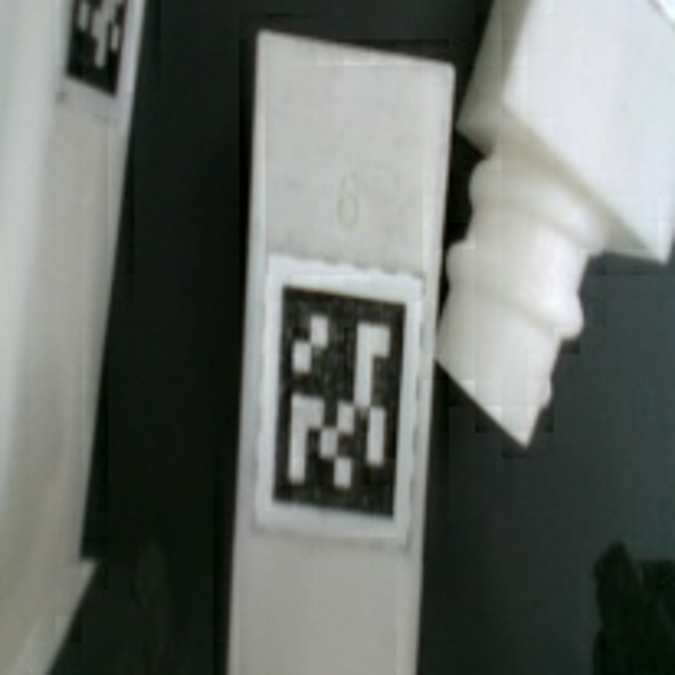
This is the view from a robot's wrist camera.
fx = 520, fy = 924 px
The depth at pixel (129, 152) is 0.108 meters.
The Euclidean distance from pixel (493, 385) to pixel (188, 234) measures 0.064 meters.
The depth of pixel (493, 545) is 0.114 meters.
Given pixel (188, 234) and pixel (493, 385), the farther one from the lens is pixel (188, 234).
